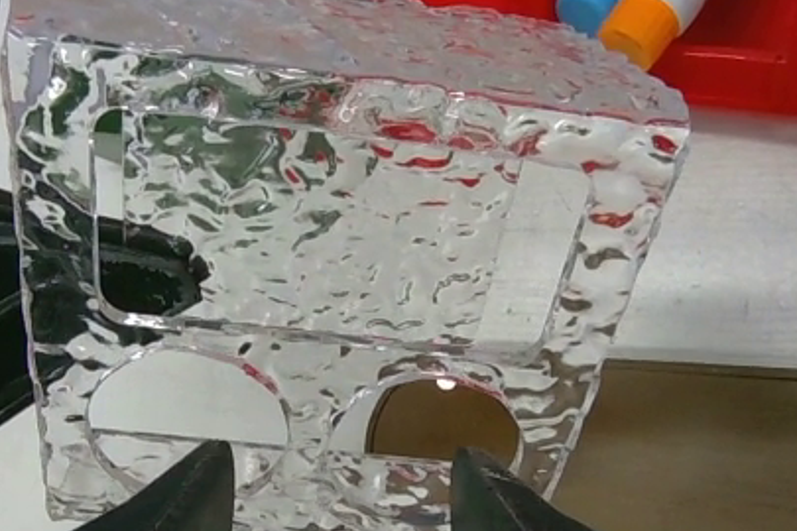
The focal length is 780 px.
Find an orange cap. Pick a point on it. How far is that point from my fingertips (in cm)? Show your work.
Where the fingertips would meet: at (338, 462), depth ≈ 14.9 cm
Orange cap: at (640, 28), depth ≈ 30.6 cm
Ahead = object depth - fingertip depth = 30.6 - 14.9 = 15.7 cm
Right of the fingertips ≈ 11.7 cm
Down from the fingertips ≈ -15.3 cm
Straight-line distance = √(ahead² + right² + down²) = √(15.7² + 11.7² + (-15.3)²) = 24.8 cm
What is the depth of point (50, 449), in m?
0.15
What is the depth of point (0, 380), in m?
0.21
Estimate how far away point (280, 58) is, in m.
0.11
